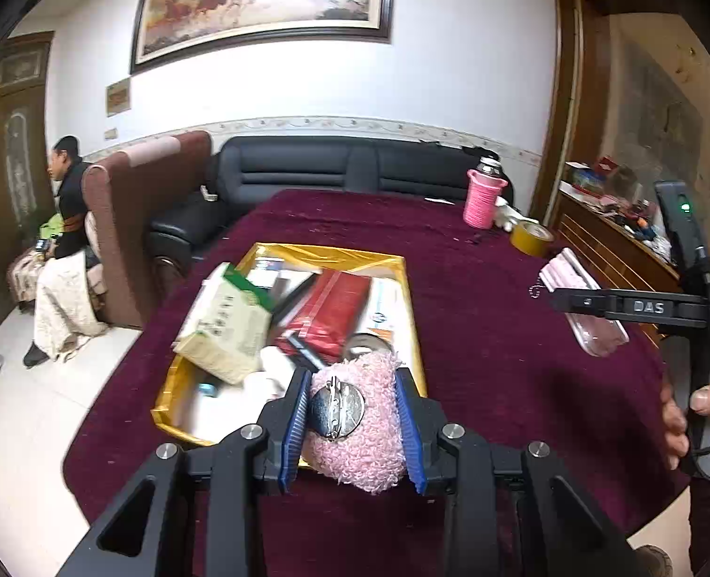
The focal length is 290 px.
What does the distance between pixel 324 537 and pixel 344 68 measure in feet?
6.587

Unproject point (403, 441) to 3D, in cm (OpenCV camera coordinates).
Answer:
(1.7, 5.3, 8.9)

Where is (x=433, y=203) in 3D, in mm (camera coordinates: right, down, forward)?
(237, -257, 828)

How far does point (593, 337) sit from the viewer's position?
0.528 feet

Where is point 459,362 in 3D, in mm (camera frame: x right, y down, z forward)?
(123, 86, 318)

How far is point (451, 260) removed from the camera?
536mm

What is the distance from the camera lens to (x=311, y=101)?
5.083ft

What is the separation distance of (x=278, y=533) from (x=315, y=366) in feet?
0.528

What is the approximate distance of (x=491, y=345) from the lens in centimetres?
34.7

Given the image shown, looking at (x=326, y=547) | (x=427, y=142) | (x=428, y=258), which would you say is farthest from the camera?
(x=427, y=142)

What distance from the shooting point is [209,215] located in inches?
53.38

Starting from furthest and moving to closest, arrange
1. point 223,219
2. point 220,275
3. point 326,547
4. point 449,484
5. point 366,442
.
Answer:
point 223,219 > point 220,275 > point 326,547 > point 366,442 > point 449,484

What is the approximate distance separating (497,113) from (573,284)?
196.4 cm

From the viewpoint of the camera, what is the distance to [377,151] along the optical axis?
153.8 cm

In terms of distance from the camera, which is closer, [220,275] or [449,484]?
[449,484]

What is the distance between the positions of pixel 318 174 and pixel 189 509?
1.674m

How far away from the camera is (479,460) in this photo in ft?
0.203

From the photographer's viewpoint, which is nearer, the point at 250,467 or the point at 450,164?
the point at 250,467

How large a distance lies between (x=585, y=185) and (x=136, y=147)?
221.8cm

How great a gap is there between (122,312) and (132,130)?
1492 millimetres

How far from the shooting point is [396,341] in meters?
0.320

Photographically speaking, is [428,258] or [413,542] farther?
[428,258]

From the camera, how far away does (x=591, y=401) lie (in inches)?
10.31
